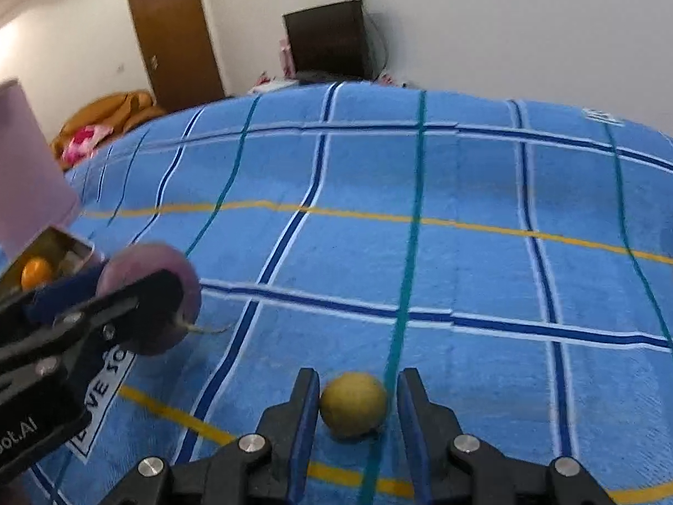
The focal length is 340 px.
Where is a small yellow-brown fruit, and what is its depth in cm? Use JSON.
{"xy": [356, 398], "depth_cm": 11.2}
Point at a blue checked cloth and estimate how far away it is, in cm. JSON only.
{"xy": [534, 326], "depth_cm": 14.7}
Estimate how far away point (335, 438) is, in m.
0.125
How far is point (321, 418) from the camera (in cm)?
11.9
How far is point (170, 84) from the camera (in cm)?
312.3
